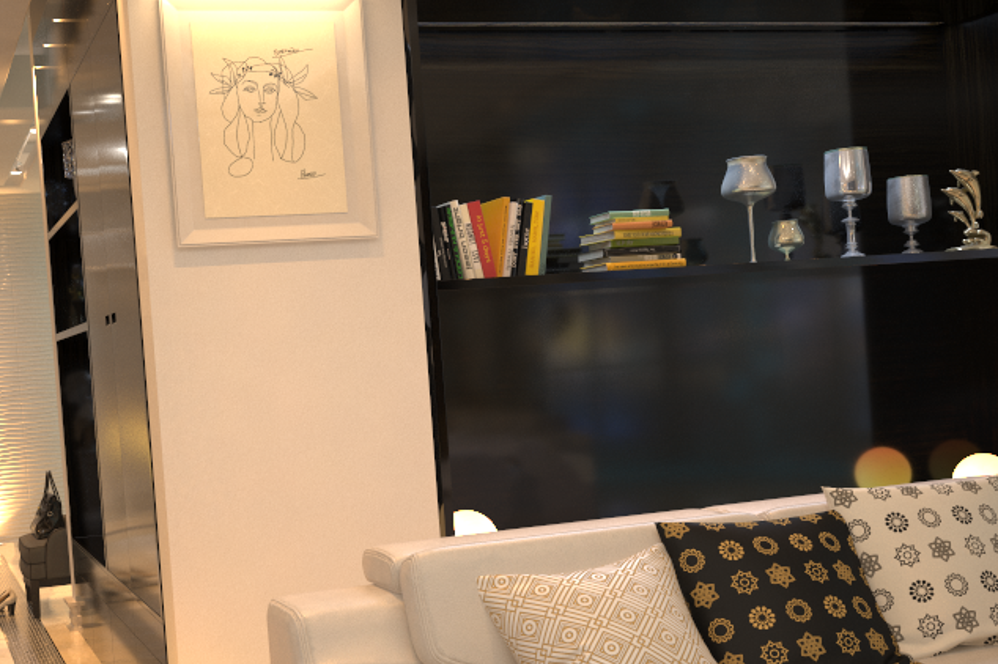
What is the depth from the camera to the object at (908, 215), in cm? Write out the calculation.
Edge pixels: (905, 175), (912, 253)
Physical span across the line of sight ~ 29.4 cm
Span in pixels = sqrt((912 - 905)**2 + (253 - 175)**2) = 78 px
Focal length ~ 1400 px
Depth = focal length * physical span / span in pixels = 1400 * 29.4 / 78 = 527.7 cm
